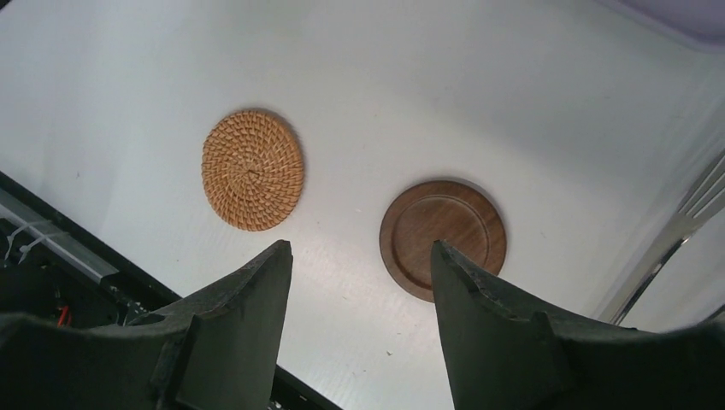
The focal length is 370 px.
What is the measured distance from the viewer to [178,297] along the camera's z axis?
13.79 inches

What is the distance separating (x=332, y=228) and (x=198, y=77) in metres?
0.17

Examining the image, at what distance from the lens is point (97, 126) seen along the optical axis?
0.36m

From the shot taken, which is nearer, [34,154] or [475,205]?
[475,205]

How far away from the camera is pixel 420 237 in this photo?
26.9cm

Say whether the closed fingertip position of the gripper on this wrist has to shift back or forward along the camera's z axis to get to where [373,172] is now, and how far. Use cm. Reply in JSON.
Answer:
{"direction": "forward", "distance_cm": 12.8}

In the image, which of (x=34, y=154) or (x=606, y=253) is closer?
(x=606, y=253)

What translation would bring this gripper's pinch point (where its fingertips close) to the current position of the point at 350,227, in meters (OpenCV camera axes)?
(-0.010, 0.001, 0.139)

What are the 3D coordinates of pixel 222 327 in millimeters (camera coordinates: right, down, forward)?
(-29, 25, 74)

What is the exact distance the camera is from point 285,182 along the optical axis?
0.975 ft

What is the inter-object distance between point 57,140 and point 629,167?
1.656 feet

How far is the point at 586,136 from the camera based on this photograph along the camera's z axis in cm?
23.2

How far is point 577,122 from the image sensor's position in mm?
233

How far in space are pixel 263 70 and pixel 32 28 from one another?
270 mm

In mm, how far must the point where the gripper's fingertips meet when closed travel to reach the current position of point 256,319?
59

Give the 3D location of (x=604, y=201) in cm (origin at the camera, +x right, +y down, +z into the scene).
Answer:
(15.3, -0.3, 23.3)

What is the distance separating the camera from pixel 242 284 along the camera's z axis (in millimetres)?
95

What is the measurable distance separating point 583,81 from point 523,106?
3.7 cm

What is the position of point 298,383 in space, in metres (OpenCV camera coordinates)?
(-0.059, 0.156, 0.321)

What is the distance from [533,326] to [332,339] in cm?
25.9

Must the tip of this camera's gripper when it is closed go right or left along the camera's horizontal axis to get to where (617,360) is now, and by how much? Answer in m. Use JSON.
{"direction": "right", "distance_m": 0.033}

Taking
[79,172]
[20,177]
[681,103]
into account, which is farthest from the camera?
[20,177]

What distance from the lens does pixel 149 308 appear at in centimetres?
35.4

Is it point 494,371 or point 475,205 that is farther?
point 475,205

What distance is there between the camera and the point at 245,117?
11.97 inches

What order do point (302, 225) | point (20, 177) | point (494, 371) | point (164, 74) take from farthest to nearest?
point (20, 177) > point (164, 74) > point (302, 225) > point (494, 371)

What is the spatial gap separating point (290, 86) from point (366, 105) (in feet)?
0.21
